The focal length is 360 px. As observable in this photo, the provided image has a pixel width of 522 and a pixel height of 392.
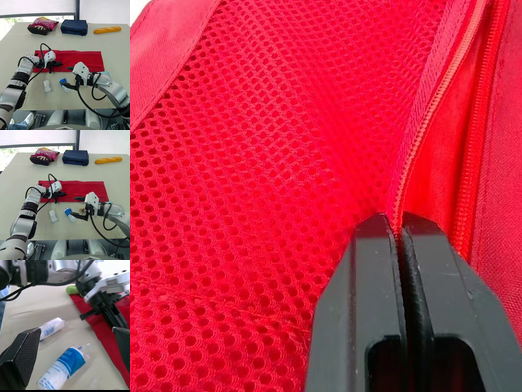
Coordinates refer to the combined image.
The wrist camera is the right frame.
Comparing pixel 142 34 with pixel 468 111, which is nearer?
pixel 468 111

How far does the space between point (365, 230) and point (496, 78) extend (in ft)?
0.259

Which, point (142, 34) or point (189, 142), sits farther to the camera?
point (142, 34)

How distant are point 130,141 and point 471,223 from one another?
0.353ft

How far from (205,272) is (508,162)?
0.303ft

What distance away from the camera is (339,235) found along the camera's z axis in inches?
3.99

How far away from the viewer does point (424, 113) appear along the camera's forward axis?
0.353ft

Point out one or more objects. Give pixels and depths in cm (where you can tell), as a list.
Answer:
- mesh panel (247, 134)
- zipper (430, 115): 10.4 cm

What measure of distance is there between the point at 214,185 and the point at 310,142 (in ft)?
0.106

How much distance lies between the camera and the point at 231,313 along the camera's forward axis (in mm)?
93

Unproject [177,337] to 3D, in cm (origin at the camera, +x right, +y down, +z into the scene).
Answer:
(-3.5, 3.4, 9.0)

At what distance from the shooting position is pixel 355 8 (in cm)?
14.4

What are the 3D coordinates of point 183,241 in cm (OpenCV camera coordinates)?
(-3.9, 1.2, 10.4)

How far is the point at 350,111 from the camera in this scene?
0.122m

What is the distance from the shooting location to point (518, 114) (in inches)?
4.44

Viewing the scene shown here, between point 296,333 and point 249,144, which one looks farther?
point 249,144

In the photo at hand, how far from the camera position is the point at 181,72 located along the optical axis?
0.136 metres

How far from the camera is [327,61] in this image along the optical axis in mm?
133
